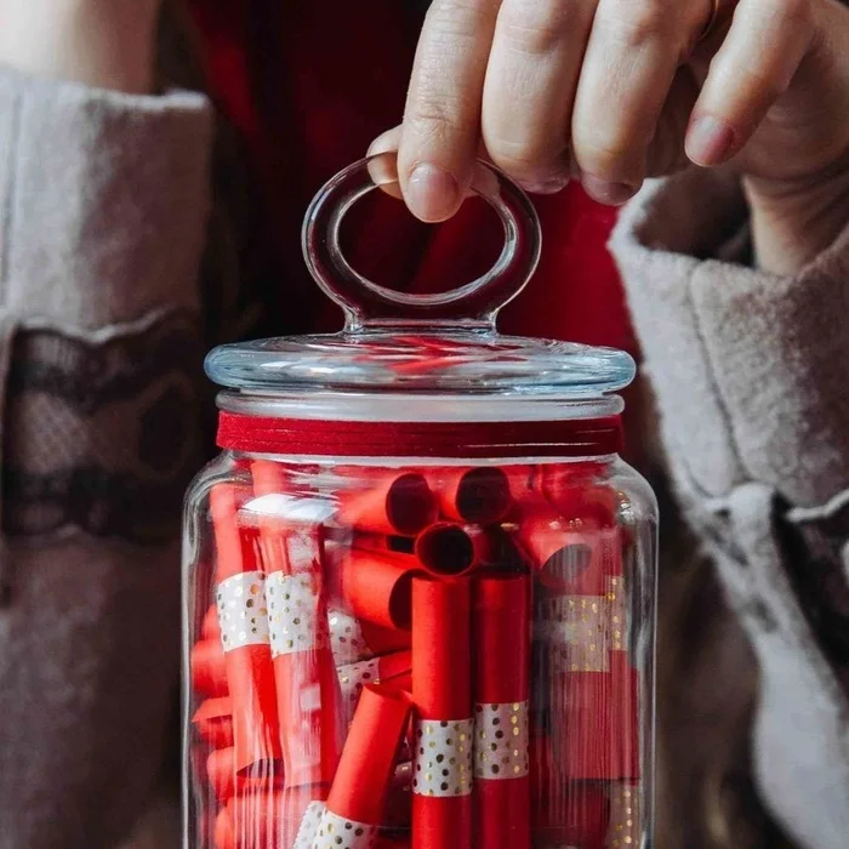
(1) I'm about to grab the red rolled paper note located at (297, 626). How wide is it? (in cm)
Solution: 1.3 centimeters.
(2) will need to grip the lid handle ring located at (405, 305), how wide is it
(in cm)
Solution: 5.9 centimeters.
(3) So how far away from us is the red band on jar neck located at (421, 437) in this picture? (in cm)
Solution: 34.1 centimeters.
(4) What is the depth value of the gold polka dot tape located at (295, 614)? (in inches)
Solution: 13.7 inches.
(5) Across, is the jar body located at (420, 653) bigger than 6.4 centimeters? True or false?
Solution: True.
